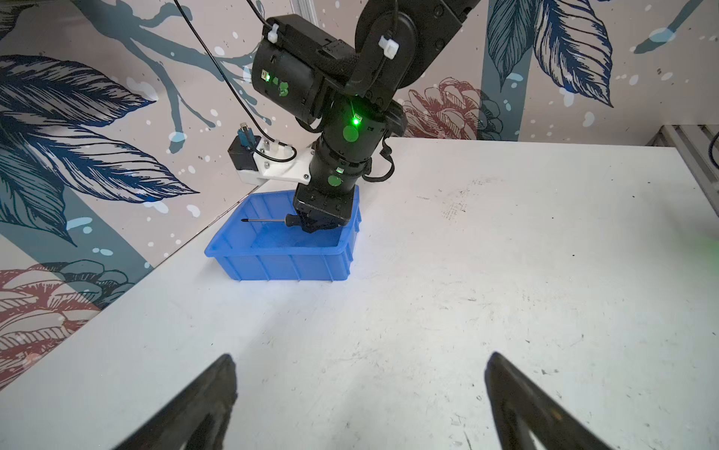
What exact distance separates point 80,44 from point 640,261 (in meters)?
0.760

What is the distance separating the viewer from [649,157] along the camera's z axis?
396 millimetres

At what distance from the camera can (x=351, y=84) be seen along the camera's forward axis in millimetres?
201

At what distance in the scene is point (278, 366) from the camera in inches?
10.44

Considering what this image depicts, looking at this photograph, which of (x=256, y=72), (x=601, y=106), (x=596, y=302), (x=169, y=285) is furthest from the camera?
(x=601, y=106)

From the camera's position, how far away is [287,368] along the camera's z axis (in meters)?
0.263

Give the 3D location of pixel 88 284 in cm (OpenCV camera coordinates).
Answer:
(-42.6, 9.5, 39.6)

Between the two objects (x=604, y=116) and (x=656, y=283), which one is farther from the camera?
(x=604, y=116)

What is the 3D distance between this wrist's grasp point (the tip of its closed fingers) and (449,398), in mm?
172

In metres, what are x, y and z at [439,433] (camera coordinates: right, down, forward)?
(0.065, 0.159, 0.200)

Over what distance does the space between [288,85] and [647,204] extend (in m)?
0.463

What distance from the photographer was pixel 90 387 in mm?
290

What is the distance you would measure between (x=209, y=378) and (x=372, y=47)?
198 mm

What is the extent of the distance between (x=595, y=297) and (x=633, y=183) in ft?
0.738

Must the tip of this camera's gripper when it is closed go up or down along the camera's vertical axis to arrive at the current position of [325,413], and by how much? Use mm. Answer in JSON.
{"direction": "down", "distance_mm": 111}

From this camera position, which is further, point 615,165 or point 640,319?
point 615,165

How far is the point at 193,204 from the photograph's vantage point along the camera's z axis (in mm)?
511

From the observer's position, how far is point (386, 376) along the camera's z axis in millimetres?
238

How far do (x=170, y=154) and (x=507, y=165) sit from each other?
24.38 inches

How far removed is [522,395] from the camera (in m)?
0.073

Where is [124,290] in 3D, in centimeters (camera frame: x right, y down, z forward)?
(-40.3, 11.3, 43.2)

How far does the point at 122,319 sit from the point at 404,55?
47.8 centimetres

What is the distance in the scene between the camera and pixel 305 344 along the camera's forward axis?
27.9 cm

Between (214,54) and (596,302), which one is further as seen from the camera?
(214,54)

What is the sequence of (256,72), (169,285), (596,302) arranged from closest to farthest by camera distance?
(256,72) → (596,302) → (169,285)

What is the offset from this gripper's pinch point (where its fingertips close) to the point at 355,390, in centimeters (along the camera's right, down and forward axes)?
(-0.1, 9.8, 14.1)

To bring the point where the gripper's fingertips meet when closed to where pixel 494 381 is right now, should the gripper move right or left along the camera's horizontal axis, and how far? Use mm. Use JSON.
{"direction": "right", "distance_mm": 49}
